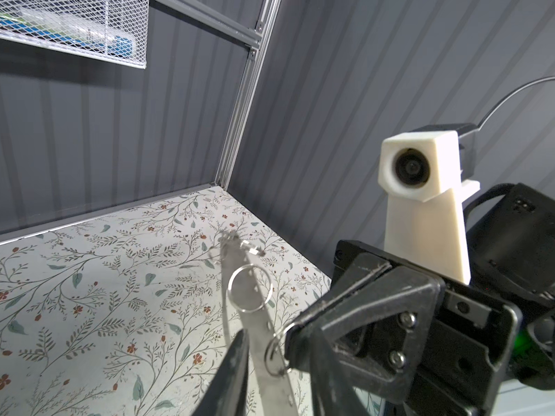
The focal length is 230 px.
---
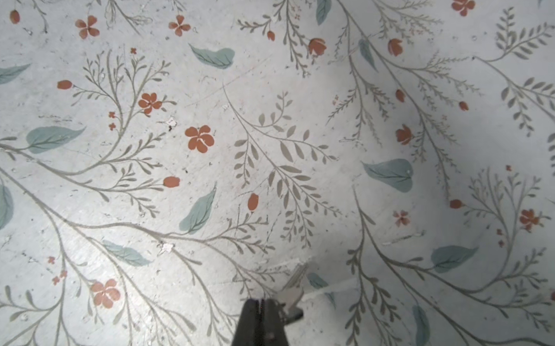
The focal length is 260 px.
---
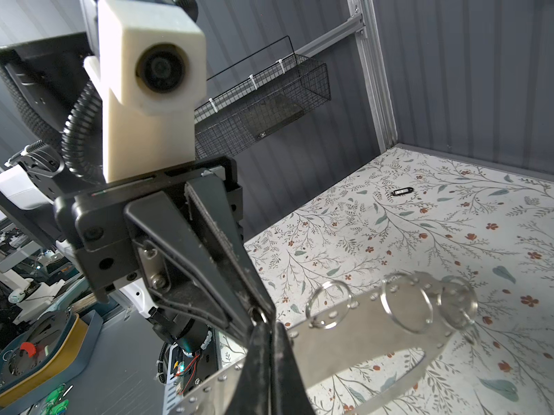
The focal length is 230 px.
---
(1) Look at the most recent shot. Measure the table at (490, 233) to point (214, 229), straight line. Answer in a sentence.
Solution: They're about 520 mm apart.
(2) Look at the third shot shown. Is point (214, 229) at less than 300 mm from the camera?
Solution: yes
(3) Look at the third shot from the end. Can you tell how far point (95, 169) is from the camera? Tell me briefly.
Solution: Approximately 535 mm.
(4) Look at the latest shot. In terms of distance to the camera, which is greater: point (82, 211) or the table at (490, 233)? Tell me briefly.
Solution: Looks like the table at (490, 233).
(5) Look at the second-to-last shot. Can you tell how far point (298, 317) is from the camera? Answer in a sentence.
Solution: It's about 151 mm away.
